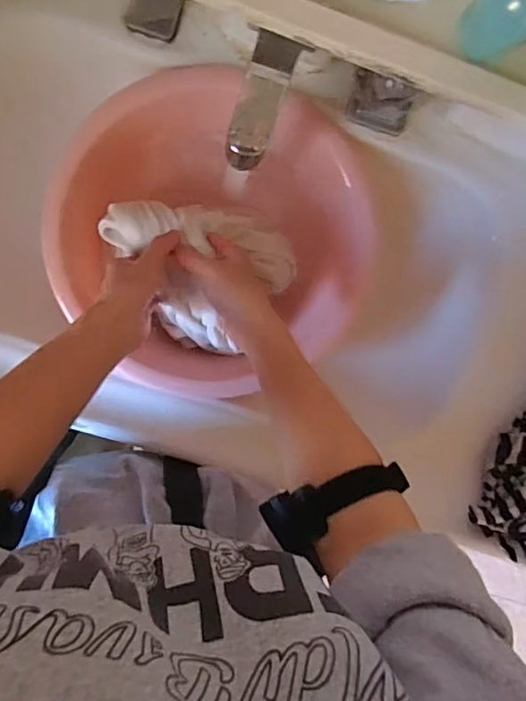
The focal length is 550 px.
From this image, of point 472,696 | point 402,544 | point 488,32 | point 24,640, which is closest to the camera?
point 24,640

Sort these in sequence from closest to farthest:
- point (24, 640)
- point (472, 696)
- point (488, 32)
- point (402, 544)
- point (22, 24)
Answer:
1. point (24, 640)
2. point (472, 696)
3. point (402, 544)
4. point (488, 32)
5. point (22, 24)

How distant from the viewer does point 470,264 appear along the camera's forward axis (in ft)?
1.955

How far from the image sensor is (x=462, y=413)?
625mm

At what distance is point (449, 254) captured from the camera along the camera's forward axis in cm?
59.9

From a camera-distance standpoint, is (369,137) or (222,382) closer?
(369,137)

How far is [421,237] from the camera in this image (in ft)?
1.968

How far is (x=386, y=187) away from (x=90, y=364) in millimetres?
358

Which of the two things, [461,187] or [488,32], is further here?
[461,187]

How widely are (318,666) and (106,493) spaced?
28.2 centimetres

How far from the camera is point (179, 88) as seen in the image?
1.786ft

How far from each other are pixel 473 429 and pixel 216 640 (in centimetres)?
44.8

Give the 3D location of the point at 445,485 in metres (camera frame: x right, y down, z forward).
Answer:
(0.202, 0.147, 0.623)

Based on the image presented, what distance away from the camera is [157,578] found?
0.947ft

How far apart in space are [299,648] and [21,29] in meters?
0.582

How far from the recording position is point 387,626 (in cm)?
29.9

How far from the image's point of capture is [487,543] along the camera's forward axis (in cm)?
59.8

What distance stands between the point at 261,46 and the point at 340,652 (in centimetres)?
41.9

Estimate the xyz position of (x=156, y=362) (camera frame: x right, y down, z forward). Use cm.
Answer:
(-11.7, 1.2, 59.5)

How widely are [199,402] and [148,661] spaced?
380 mm

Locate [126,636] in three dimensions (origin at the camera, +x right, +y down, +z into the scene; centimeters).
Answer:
(-5.6, 11.6, 22.9)

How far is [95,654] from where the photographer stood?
218mm

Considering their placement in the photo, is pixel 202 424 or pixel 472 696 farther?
pixel 202 424
